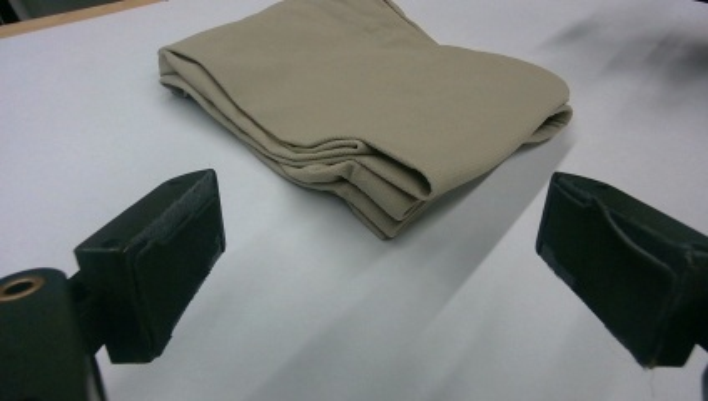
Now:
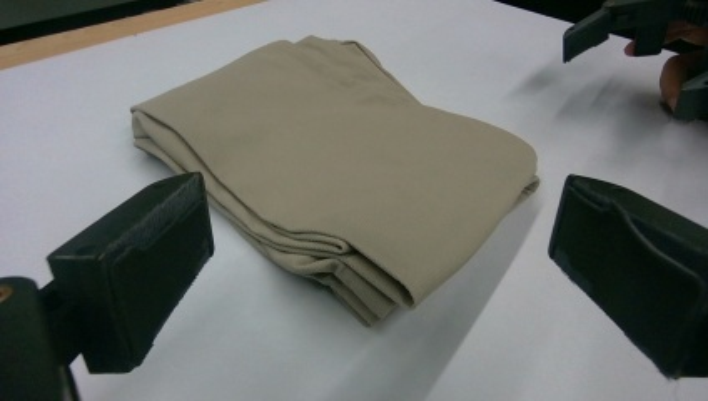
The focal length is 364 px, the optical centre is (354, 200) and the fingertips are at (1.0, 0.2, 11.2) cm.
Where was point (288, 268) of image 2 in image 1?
[303, 180]
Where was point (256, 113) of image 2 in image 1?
[279, 54]
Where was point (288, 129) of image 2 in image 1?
[309, 67]
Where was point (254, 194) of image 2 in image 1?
[273, 119]
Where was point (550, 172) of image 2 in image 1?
[584, 112]
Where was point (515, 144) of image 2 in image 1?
[543, 76]
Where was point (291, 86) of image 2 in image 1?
[315, 32]
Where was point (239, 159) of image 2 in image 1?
[260, 91]
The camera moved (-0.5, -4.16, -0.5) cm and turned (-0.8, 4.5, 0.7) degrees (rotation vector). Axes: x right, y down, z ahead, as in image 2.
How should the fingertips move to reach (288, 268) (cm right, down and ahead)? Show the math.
In image 1: (303, 180)
Lens distortion: small
With the camera's turn undone = (303, 180) rotated by (0.8, -4.5, -0.7) degrees = (273, 175)
Shift in y = 175 - 268 = -93 px
Pixels from centre = 175 - 200 = -25 px
Depth = (focal length × move down - pixels from centre × move ahead) / shift = (364 × (-4.16) - (-25) × (-0.5)) / (-93) = (-1514.24 - 12.5) / (-93) = -1526.74 / (-93) = 16.4 cm
Right of the camera = (x - centre x) × depth / focal length = (288 - 354) × 16.4 / 364 = -3.0 cm
Down from the camera = (y - centre y) × depth / focal length = (268 - 200) × 16.4 / 364 = 3.1 cm
Offset = (right, down, depth) - fingertips = (-3.0, 3.1, 16.4) - (1.0, 0.2, 11.2) = (-4.0, 2.9, 5.2) cm
If I closed now, would that point be between the fingertips? no
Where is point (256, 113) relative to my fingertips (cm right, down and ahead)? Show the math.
In image 1: (279, 54)
Lens distortion: small
With the camera's turn undone = (279, 54) rotated by (0.8, -4.5, -0.7) degrees = (246, 46)
Shift in y = 46 - 113 = -67 px
Pixels from centre = 46 - 200 = -154 px
Depth = (focal length × move down - pixels from centre × move ahead) / shift = (364 × (-4.16) - (-154) × (-0.5)) / (-67) = (-1514.24 - 77) / (-67) = -1591.24 / (-67) = 23.7 cm
Right of the camera = (x - centre x) × depth / focal length = (256 - 354) × 23.7 / 364 = -6.4 cm
Down from the camera = (y - centre y) × depth / focal length = (113 - 200) × 23.7 / 364 = -5.7 cm
Offset = (right, down, depth) - fingertips = (-6.4, -5.7, 23.7) - (1.0, 0.2, 11.2) = (-7.4, -5.9, 12.5) cm
If I closed now, would that point be between the fingertips? no
